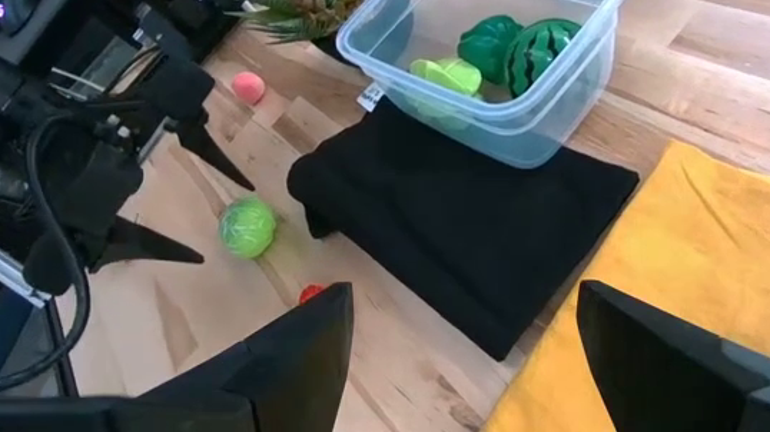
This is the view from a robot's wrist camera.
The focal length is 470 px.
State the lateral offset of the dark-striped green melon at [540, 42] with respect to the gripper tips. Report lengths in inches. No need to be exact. right 2 in
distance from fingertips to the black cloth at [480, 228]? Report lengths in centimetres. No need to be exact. around 20 cm
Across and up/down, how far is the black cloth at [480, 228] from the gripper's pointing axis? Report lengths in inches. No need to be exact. right 1 in, down 2 in
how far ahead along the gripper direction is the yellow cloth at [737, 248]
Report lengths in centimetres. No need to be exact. around 13 cm
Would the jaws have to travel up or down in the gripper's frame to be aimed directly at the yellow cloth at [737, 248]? down
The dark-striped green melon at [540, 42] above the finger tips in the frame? yes
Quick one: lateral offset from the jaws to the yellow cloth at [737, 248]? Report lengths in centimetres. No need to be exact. right 15 cm
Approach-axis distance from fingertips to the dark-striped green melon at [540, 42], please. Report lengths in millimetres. around 213 mm
